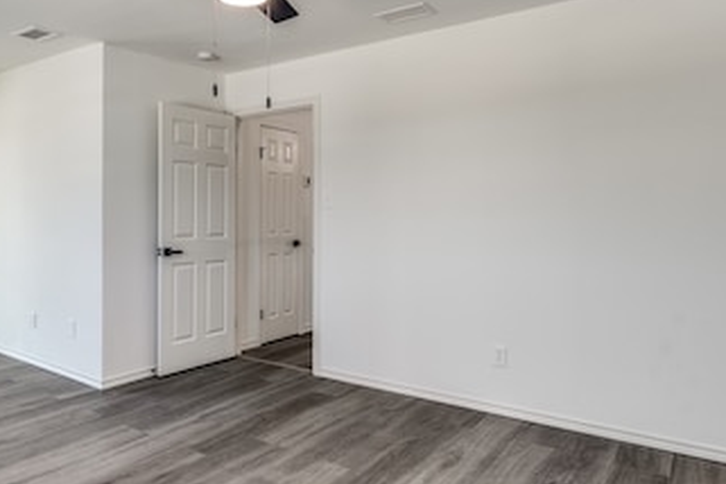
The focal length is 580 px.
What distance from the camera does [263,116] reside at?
5363 mm

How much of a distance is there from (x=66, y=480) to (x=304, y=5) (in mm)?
2925

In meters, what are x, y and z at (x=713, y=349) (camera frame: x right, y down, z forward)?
(1.76, 0.54, 3.41)

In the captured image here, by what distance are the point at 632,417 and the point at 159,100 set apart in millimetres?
3881

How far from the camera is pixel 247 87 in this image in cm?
496

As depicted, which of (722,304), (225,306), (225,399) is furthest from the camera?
(225,306)

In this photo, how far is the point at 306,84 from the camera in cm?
462

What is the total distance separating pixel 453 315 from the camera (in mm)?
4098

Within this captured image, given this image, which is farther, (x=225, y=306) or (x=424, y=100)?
(x=225, y=306)

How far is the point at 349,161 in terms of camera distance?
4.45 meters

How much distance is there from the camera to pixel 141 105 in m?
4.29

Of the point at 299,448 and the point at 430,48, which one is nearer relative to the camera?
the point at 299,448

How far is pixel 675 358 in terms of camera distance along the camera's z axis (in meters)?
3.49

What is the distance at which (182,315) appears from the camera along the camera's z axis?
4584mm

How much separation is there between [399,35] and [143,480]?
3270 mm

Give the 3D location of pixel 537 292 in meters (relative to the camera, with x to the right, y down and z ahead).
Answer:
(1.02, 0.30, 3.82)

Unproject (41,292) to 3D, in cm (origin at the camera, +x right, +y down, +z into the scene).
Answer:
(-272, 43, 446)

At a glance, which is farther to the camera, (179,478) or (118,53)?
(118,53)

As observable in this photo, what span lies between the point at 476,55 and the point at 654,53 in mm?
988

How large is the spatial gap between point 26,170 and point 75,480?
2.98 m

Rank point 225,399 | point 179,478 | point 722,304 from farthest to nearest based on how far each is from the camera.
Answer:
point 225,399, point 722,304, point 179,478

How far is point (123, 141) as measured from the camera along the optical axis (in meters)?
4.14

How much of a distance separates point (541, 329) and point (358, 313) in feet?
4.26
